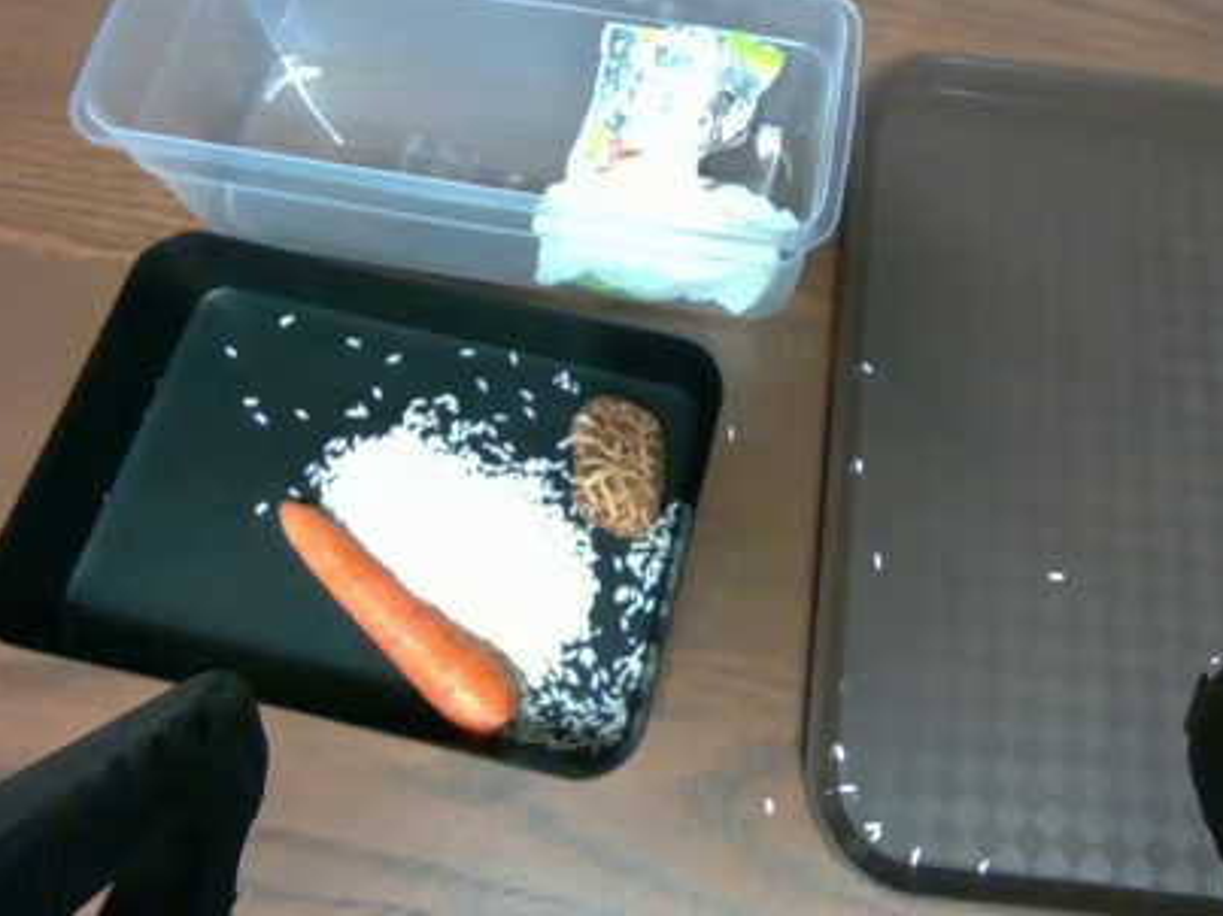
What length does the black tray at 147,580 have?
267 mm.
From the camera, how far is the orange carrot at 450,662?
390 mm.
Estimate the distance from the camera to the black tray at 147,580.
420 mm.
